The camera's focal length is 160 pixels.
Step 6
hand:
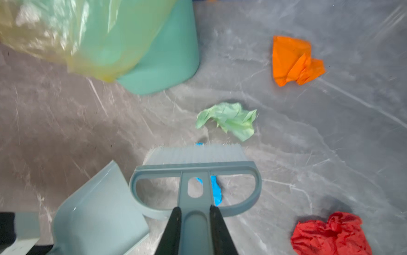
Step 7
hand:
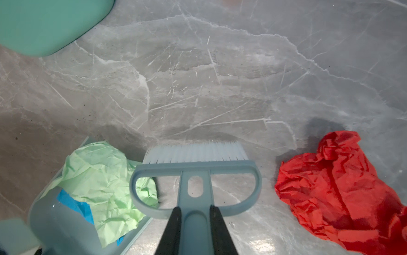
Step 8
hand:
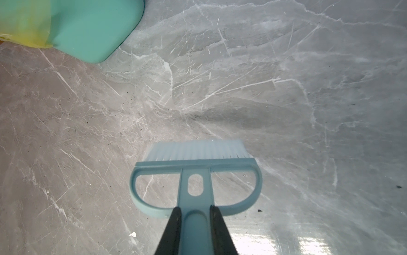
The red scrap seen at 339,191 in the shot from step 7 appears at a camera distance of 15.9cm.
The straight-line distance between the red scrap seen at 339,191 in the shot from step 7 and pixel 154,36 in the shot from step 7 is 28.0cm.
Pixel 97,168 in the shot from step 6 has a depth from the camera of 31.7cm.
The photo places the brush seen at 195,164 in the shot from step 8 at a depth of 12.3cm.
